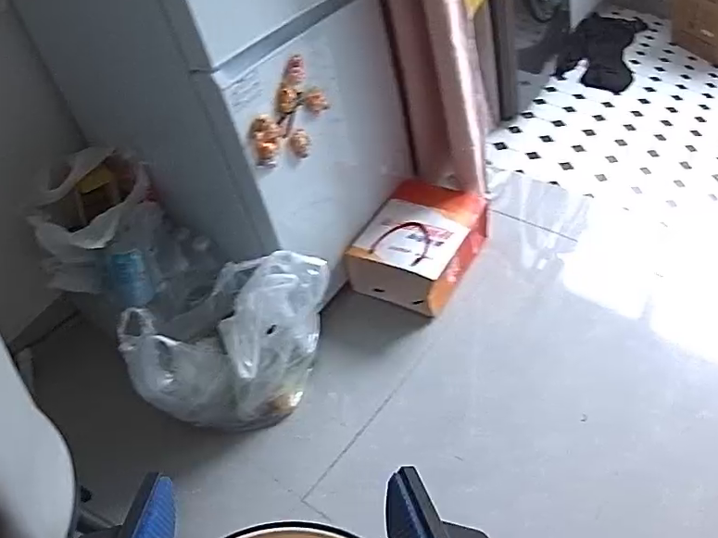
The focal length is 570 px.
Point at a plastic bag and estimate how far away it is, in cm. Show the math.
Location: (232, 366)
Opposite edges: (128, 374), (319, 327)
Apparent size = sqrt((319 - 128)^2 + (374 - 327)^2) = 197 px
Real size ≈ 34.1 cm
Depth = focal length * real size / apparent size = 570 * 34.1 / 197 = 98.7 cm
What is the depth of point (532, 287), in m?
1.079
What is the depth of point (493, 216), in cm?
124.2
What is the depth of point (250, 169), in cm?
87.7
